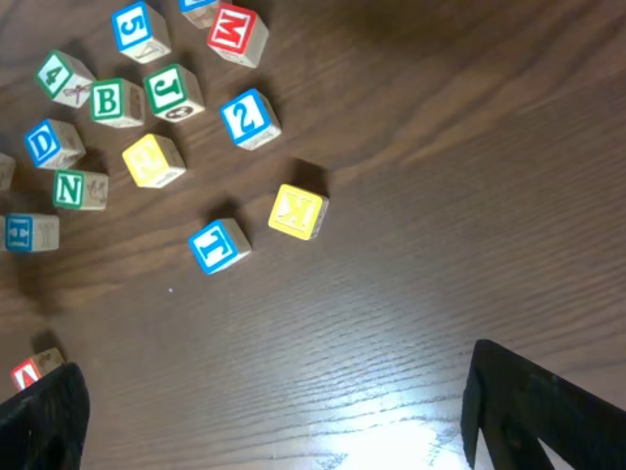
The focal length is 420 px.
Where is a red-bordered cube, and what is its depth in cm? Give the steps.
Location: (238, 37)
Opposite edges: (212, 26), (265, 44)
Apparent size = √((265 - 212)² + (44 - 26)²) = 56 px
Physical size ≈ 4.0 cm
Depth = focal length · physical size / apparent size = 420 · 4.0 / 56 = 30.0 cm
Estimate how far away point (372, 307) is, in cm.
30.1
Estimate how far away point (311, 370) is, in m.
0.32
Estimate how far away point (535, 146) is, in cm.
26.6
